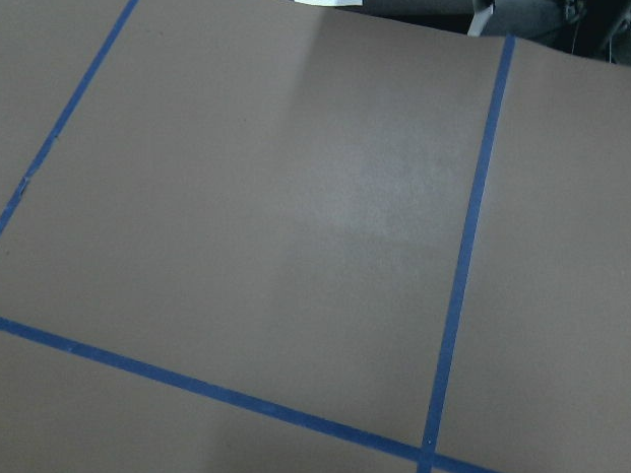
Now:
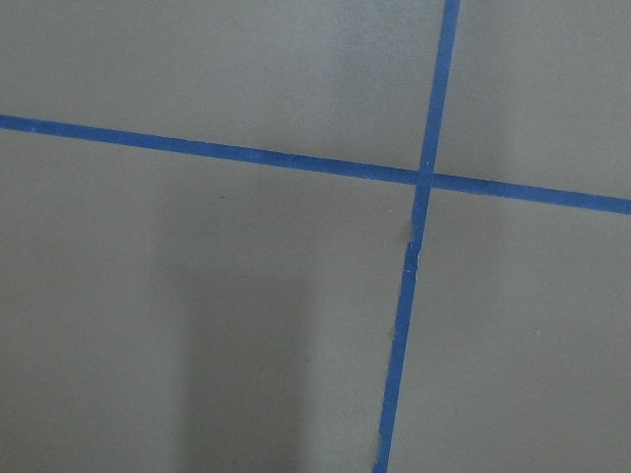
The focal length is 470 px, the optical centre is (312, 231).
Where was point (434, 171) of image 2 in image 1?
[435, 450]
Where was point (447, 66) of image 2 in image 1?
[451, 351]
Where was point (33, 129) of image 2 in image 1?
[68, 349]
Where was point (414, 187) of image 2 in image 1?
[415, 464]
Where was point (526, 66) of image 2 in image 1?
[521, 362]
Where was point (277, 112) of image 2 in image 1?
[295, 369]
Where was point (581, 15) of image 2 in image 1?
[567, 324]
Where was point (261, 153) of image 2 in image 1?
[274, 407]
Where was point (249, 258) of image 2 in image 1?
out of view
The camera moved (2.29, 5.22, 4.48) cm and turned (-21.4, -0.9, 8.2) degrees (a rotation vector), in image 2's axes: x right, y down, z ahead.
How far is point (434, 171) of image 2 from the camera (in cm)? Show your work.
In image 1: (435, 450)
Lens distortion: small
With the camera's turn undone = (435, 450) rotated by (21.4, 0.9, -8.2) degrees = (448, 243)
Disparity in y = 243 - 171 = 72 px
Pixels from centre = 243 - 231 = 12 px
Depth = (focal length · move down - pixels from centre · move ahead) / disparity = (470 · 5.22 - 12 · 4.48) / 72 = (2453.4 - 53.76) / 72 = 2399.64 / 72 = 33.3 cm
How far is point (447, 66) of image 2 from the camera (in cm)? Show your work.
In image 1: (451, 351)
Lens distortion: small
With the camera's turn undone = (451, 351) rotated by (21.4, 0.9, -8.2) degrees = (460, 152)
Disparity in y = 152 - 66 = 86 px
Pixels from centre = 152 - 231 = -79 px
Depth = (focal length · move down - pixels from centre · move ahead) / disparity = (470 · 5.22 - (-79) · 4.48) / 86 = (2453.4 - (-353.92)) / 86 = 2807.32 / 86 = 32.6 cm
